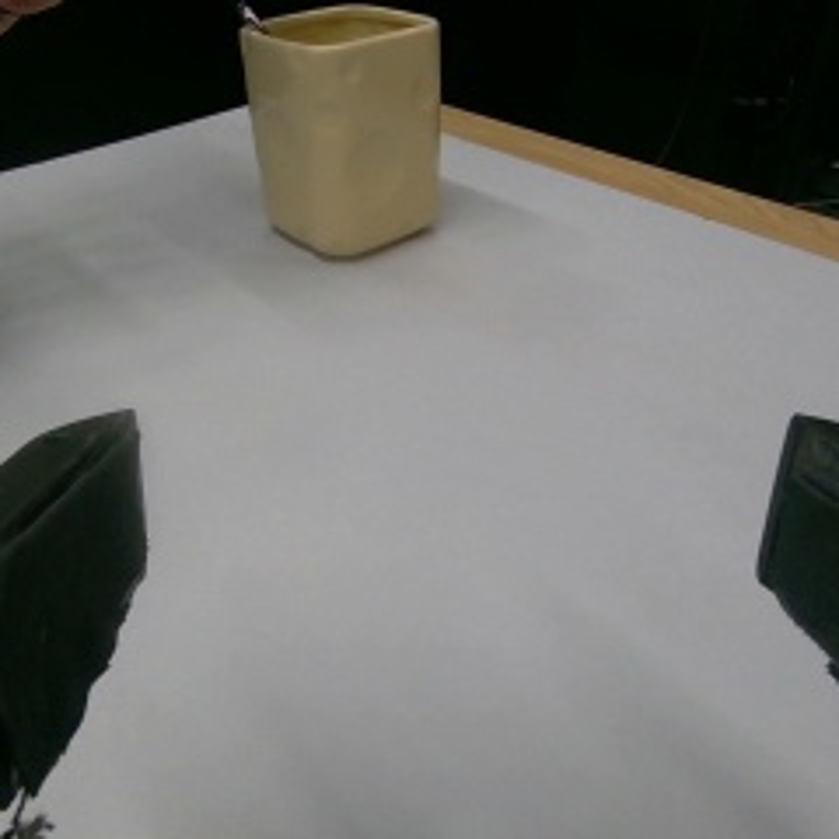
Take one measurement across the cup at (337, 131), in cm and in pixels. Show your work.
Real size ≈ 9.6 cm
Opposite edges: (258, 143), (438, 117)
Apparent size = √((438 − 258)² + (143 − 117)²) = 182 px
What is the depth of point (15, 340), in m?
0.370
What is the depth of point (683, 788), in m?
0.187
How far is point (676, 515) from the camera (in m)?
0.258
